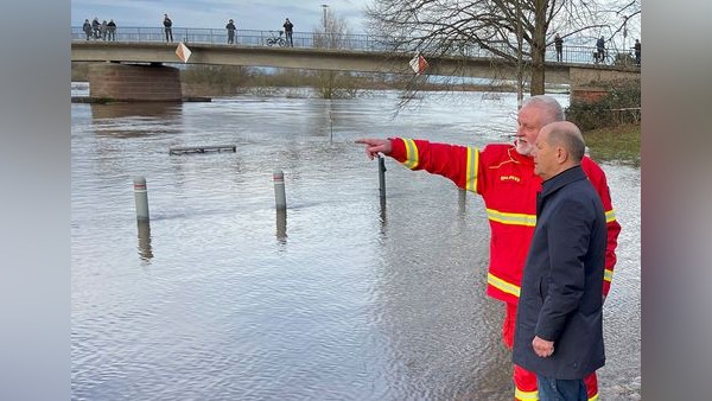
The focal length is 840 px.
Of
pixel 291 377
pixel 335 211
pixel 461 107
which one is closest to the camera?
pixel 291 377

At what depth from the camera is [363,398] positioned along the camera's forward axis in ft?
18.6

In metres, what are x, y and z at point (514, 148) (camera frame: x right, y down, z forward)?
(0.82, -0.27, 4.34)

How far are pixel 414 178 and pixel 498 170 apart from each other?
13.9 metres

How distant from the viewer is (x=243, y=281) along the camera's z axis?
351 inches

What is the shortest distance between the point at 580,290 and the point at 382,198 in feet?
35.5

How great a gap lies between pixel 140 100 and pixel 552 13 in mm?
54213

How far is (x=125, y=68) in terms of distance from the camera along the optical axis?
65.6 metres

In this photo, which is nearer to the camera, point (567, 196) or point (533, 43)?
point (567, 196)

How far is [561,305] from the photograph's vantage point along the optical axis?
11.6 feet

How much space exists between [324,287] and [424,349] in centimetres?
218

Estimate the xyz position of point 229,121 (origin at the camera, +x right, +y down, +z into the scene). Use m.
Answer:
(-6.52, -4.07, 43.09)

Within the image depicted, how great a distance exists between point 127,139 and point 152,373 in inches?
1016

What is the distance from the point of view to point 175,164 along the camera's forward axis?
21594 millimetres

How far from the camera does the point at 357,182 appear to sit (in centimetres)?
1777

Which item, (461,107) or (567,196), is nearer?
(567,196)

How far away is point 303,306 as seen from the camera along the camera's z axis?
793 cm

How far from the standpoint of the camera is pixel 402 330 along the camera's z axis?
720 centimetres

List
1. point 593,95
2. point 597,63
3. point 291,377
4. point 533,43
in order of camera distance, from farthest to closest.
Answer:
point 593,95 > point 597,63 > point 533,43 > point 291,377

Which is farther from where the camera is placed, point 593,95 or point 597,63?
point 593,95

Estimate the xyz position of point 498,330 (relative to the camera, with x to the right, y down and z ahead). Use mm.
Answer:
(1233, 1120, 7203)

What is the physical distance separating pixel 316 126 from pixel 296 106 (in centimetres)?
2603

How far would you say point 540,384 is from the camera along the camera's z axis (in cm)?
379
